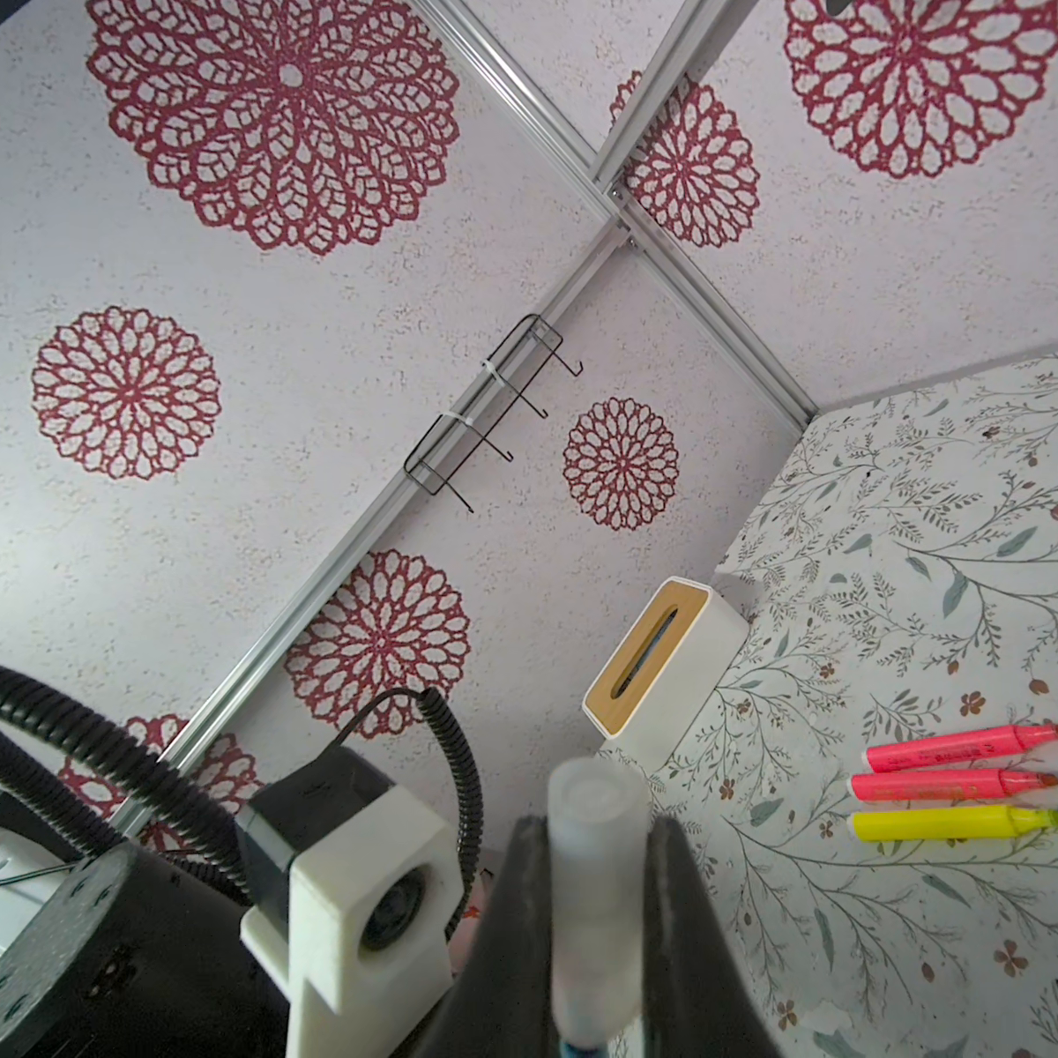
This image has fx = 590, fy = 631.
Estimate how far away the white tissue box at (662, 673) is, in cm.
56.0
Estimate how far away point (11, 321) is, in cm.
59.1
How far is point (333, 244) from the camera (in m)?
0.692
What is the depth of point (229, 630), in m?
0.653
